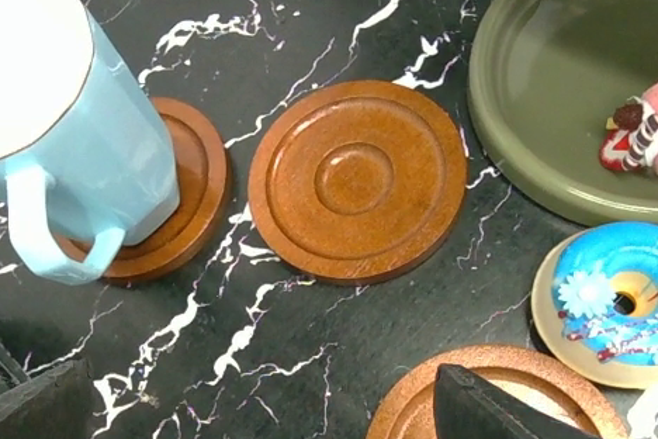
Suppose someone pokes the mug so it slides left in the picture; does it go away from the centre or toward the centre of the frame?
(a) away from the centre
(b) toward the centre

(a) away from the centre

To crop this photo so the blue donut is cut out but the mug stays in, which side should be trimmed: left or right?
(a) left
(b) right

(b) right

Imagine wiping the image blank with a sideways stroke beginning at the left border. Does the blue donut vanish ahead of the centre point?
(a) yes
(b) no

(b) no

